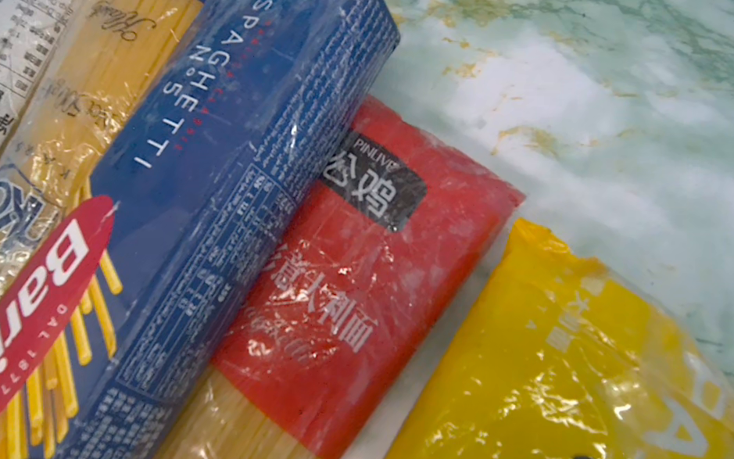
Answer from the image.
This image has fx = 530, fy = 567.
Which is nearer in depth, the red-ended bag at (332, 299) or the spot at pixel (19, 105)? I'd say the red-ended bag at (332, 299).
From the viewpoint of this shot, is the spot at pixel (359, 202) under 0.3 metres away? Yes.
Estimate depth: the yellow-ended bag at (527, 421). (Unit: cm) Roughly 15.3 centimetres.
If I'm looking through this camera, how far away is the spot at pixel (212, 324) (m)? Depth: 0.148 metres.
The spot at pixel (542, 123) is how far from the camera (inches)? Close to 7.9 inches.
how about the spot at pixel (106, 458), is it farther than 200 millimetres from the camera No.
